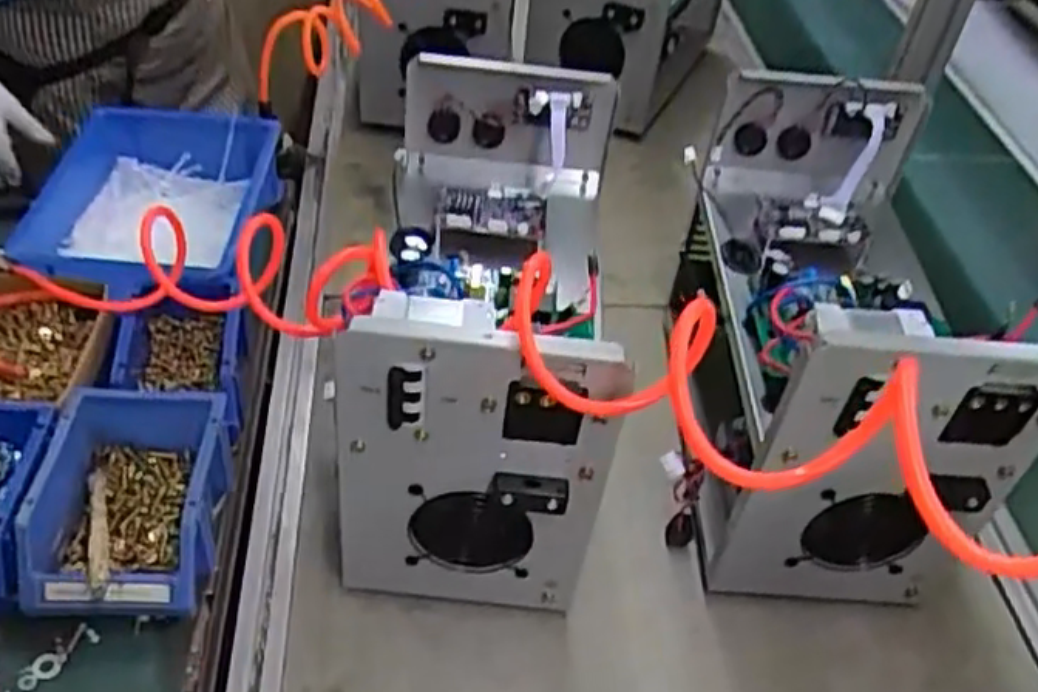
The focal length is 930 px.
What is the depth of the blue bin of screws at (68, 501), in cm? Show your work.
Edge pixels: (122, 390), (122, 615)
True size: about 17.3 cm
Size in pixels = 615 - 390 = 225 px
Distance from the camera = focal length * true size / size in pixels = 930 * 17.3 / 225 = 71.5 cm
